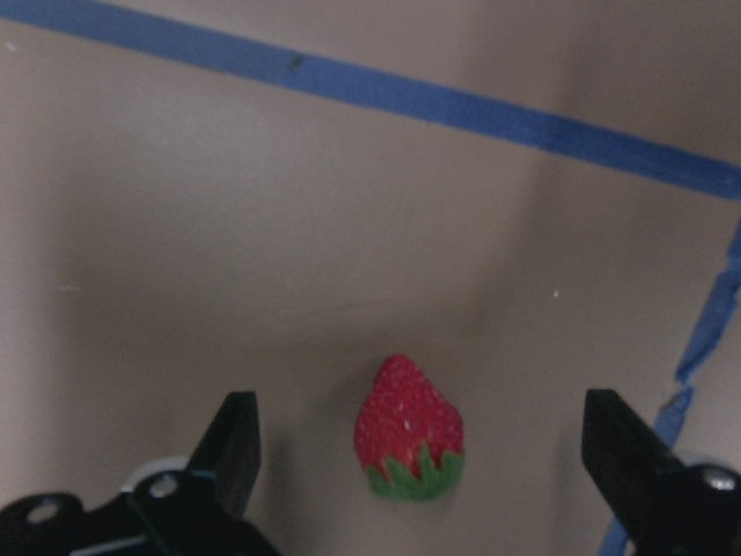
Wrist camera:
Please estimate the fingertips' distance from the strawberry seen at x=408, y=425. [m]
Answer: 0.013 m in a straight line.
